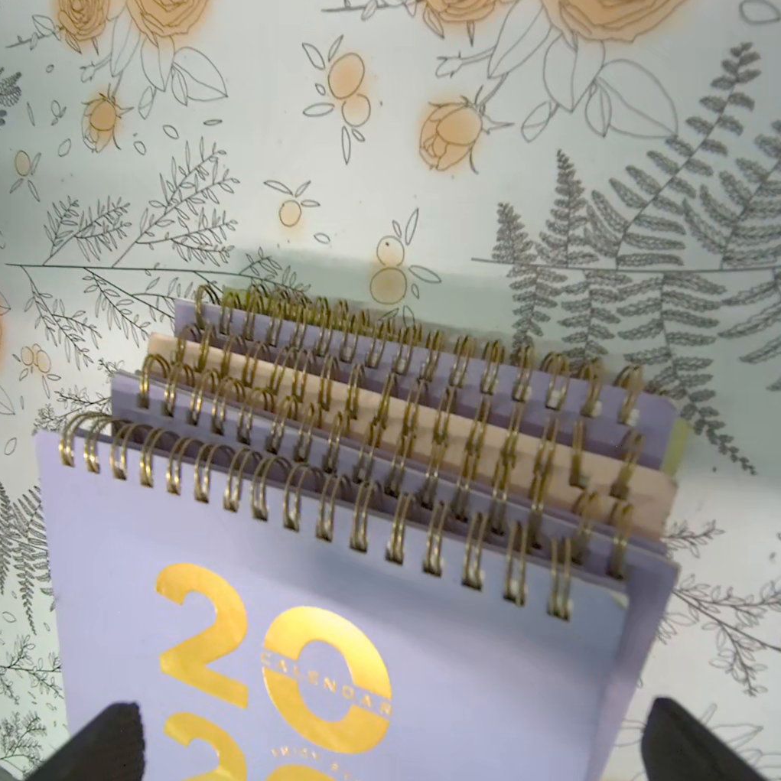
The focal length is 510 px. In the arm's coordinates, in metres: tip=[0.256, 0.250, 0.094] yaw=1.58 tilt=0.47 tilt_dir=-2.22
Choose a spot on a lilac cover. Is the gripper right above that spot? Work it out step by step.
Lilac cover: at (476, 772)
Going straight down, the gripper lands at: (419, 670)
Offset right in the picture ≈ 0.013 m
Offset up in the picture ≈ -0.020 m
Picture right, in the arm's axes = (cos(yaw), sin(yaw)) = (cos(1.58), sin(1.58)) = (-0.009, 1.000)
Picture up, in the arm's axes = (-sin(yaw), cos(yaw)) = (-1.000, -0.009)
Move = offset right × picture right + offset up × picture up = 0.013 × (-0.009, 1.000) + (-0.020) × (-1.000, -0.009) = (0.020, 0.013) m
Goal = tip + move = (0.256, 0.250) + (0.020, 0.013) = (0.276, 0.263) m
Distance to move = √(0.020² + 0.013²) = 0.024 m
Lined up (within 0.02 m)? 0.024 ≥ 0.02, so no
